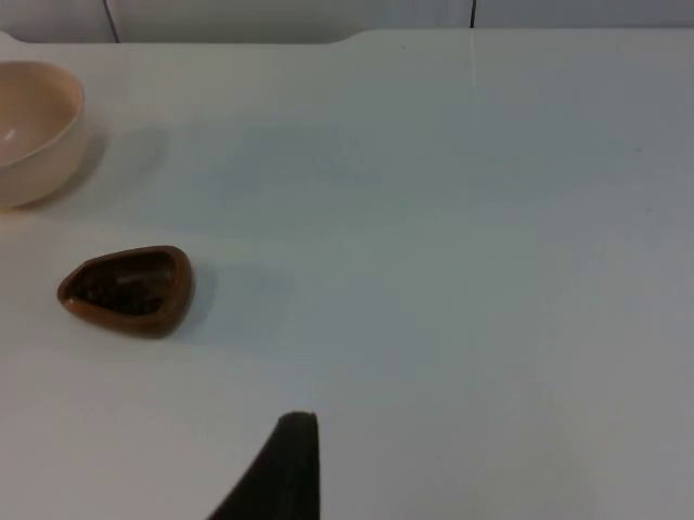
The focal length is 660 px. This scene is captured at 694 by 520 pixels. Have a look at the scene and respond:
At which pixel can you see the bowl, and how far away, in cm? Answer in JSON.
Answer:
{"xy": [38, 128], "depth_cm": 61.0}

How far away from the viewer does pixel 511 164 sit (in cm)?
57.3

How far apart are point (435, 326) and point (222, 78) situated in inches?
14.54

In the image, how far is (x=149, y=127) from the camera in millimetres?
628

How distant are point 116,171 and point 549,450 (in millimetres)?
424

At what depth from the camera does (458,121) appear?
2.014 feet

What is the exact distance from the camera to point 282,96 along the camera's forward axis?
25.63 inches

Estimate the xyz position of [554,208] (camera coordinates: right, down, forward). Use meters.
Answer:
(0.168, -0.057, 0.536)

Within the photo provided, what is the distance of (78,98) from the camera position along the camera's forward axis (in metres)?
0.558

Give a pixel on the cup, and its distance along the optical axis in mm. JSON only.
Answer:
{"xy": [128, 289], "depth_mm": 484}

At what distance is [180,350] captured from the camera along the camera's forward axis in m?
0.462

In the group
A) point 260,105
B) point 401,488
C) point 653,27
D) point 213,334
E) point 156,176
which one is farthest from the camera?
point 653,27

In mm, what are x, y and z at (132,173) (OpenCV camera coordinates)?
(-188, -93, 586)

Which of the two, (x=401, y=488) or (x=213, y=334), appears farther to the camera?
(x=213, y=334)

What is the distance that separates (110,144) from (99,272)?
0.174 m

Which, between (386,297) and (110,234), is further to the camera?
(110,234)

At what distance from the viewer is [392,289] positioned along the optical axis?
489mm

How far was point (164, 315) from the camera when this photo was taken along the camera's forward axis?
1.501 feet

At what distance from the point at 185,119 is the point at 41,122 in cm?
12.7
